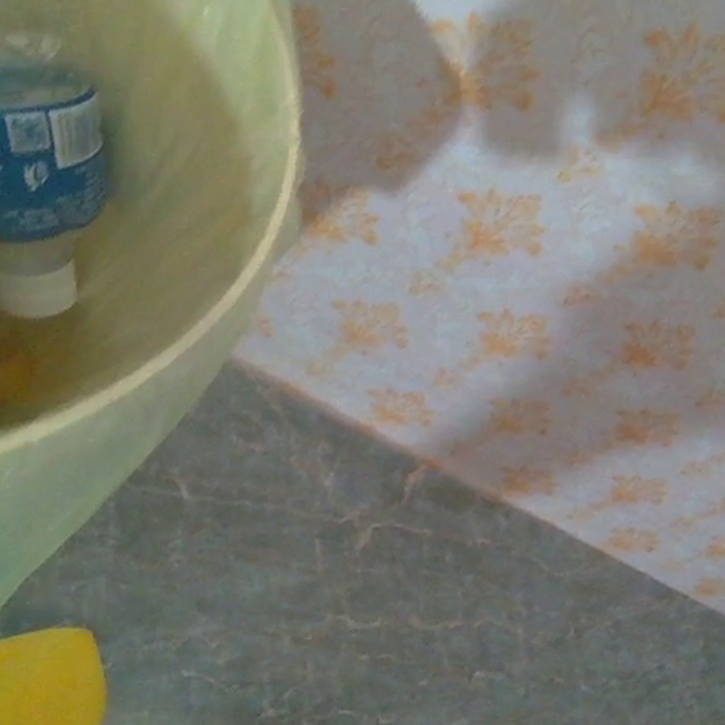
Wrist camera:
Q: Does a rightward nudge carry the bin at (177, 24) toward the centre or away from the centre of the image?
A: toward the centre
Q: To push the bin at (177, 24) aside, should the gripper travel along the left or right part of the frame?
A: left
